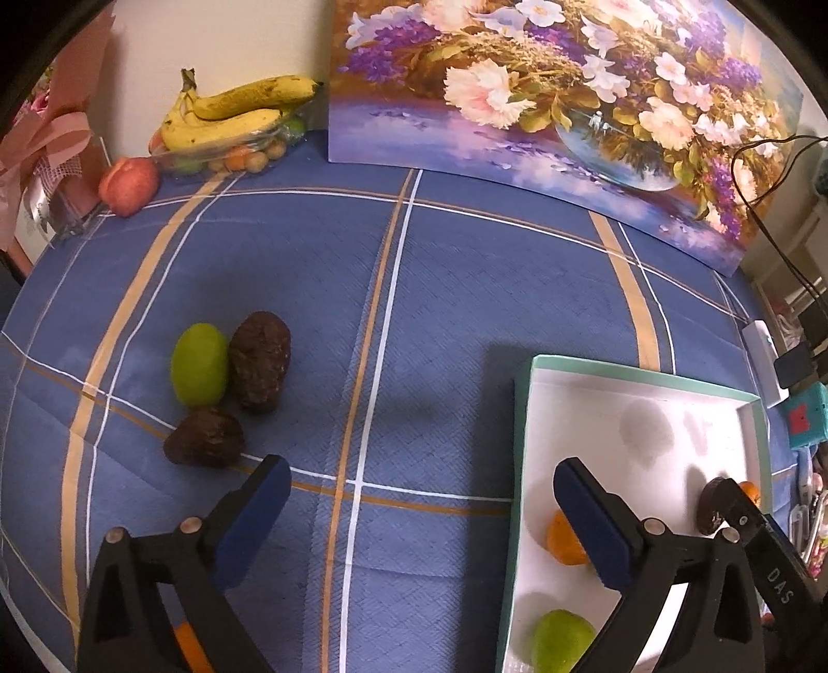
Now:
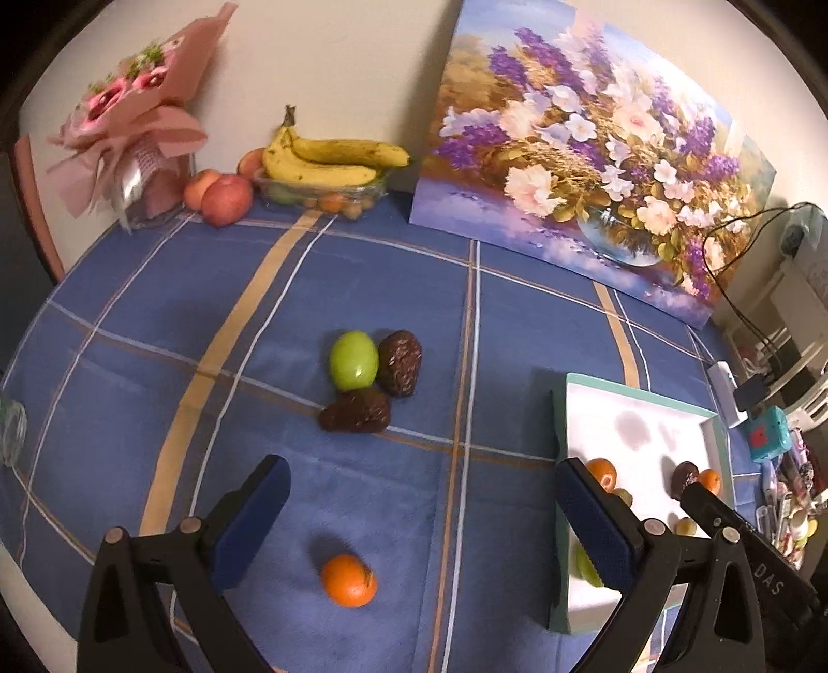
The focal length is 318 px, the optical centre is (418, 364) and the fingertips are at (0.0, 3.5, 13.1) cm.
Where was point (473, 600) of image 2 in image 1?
out of view
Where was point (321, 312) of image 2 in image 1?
[192, 297]
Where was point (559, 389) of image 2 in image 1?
[523, 378]
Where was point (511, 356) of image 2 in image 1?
[450, 324]
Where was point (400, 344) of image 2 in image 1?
[251, 333]
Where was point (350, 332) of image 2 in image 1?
[194, 325]
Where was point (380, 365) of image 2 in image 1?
[231, 366]
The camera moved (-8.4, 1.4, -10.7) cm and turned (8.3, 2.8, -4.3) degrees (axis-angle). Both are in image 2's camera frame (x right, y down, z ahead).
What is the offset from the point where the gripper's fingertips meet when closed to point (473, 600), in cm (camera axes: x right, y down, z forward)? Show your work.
In image 1: out of view, so can't triangulate
Depth ≈ 18.1 cm
Right of the camera ≈ 3.9 cm
Down from the camera ≈ 17.1 cm
From the fingertips = (right, down, depth) - fingertips = (3.9, 17.1, 18.1) - (0.0, 3.5, 13.1) = (3.9, 13.6, 5.0) cm
Would the fingertips close on that exact spot? no
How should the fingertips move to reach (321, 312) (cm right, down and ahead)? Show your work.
In image 1: (192, 297)
Lens distortion: too large to triangulate
Depth ≈ 29.7 cm
Right of the camera ≈ -9.5 cm
Down from the camera ≈ -5.0 cm
From the fingertips = (right, down, depth) - fingertips = (-9.5, -5.0, 29.7) - (0.0, 3.5, 13.1) = (-9.5, -8.5, 16.6) cm
Would the fingertips close on that exact spot? no
